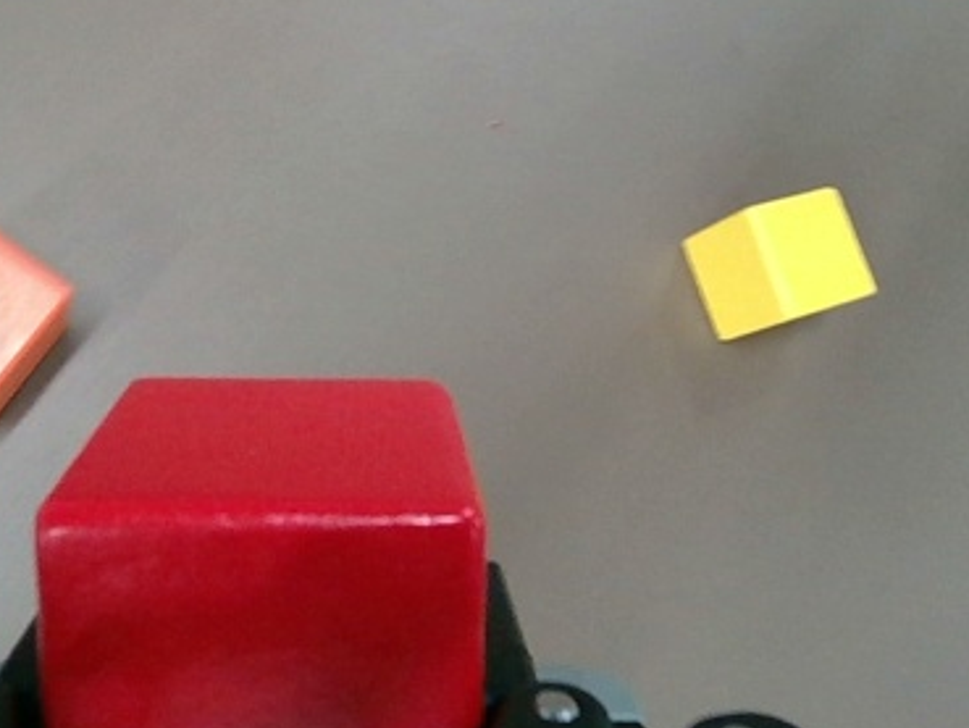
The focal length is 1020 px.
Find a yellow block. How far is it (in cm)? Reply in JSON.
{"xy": [786, 258], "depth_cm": 42.3}
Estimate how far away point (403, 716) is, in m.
0.114
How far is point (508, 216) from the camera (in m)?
0.447
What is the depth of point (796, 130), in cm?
50.7
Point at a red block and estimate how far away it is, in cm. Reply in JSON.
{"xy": [261, 547], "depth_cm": 11.2}
